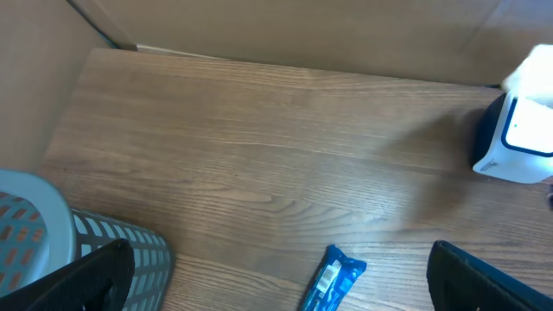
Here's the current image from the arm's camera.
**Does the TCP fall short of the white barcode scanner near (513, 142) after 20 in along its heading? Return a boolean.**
false

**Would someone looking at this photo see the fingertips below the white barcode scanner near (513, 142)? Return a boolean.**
true

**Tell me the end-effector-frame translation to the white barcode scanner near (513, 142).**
33.1 cm right, then 8.1 cm down, then 28.9 cm forward

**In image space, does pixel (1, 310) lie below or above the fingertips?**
below

